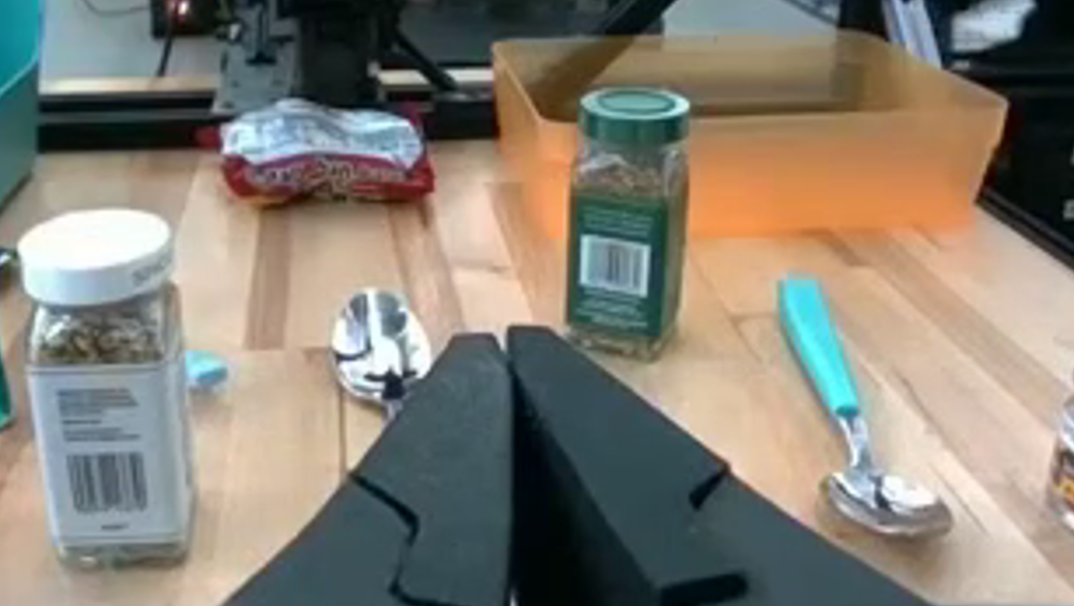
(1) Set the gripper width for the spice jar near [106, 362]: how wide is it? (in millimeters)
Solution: That'd be about 46 mm.
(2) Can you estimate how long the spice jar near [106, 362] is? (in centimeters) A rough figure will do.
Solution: My estimate is 11 cm.
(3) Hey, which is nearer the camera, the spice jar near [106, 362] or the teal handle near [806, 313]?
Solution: The spice jar, I think.
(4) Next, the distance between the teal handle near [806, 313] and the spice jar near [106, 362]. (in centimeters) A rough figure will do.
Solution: Straight line: 30 cm.
